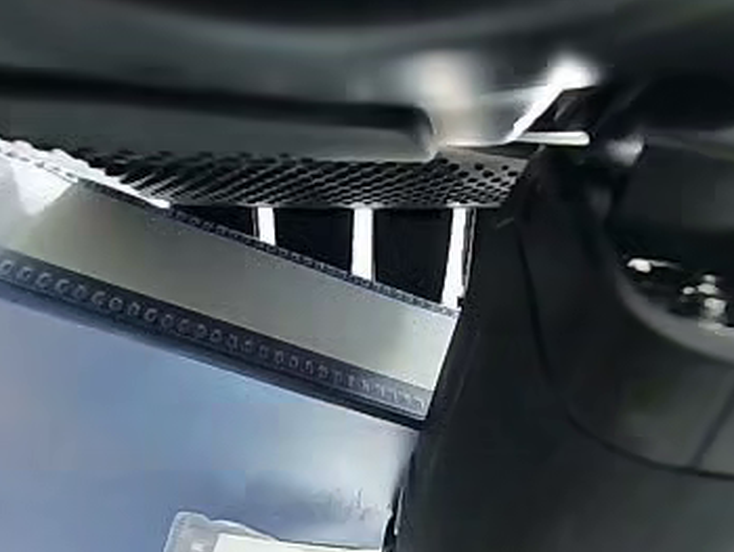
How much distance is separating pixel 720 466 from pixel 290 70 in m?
0.053

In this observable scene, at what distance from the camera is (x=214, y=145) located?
0.069m

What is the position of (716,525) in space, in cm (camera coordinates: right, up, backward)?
(3.5, -2.5, -6.2)

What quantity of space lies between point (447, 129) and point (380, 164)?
18 millimetres

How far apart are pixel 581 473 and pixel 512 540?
1.4 cm

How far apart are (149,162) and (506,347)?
0.048 meters

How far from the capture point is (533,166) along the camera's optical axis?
0.068m

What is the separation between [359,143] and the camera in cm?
6.6

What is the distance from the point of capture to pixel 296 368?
0.285ft

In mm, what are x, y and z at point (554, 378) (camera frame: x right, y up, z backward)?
(19, -10, -63)

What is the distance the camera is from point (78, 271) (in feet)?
0.278

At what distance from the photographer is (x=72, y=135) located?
2.67 inches

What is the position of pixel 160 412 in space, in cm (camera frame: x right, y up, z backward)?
(-2.8, -1.9, -8.7)

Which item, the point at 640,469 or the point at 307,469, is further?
the point at 307,469

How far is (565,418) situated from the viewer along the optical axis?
0.063 m

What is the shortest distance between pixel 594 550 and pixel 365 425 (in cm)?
3.5

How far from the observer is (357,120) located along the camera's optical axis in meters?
0.063

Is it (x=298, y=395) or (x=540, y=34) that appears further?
(x=298, y=395)

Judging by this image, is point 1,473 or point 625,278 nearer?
point 625,278

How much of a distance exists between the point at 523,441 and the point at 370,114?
0.124 feet

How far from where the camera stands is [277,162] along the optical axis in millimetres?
80
